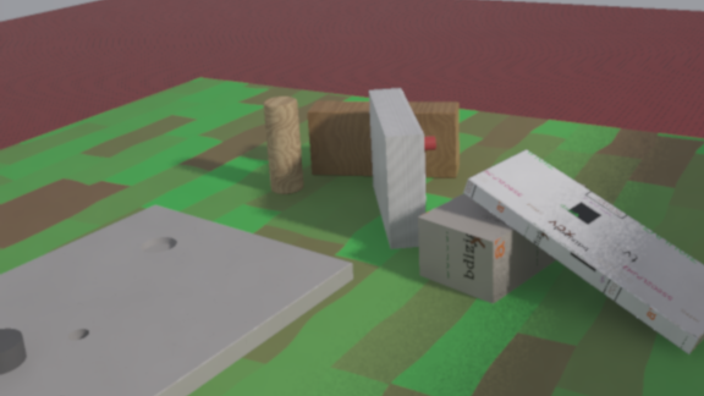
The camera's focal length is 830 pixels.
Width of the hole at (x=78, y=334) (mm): 10
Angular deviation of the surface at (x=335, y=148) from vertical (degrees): 0
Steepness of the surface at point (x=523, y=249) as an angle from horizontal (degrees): 90
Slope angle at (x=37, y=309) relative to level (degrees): 0
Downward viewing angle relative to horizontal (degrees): 23
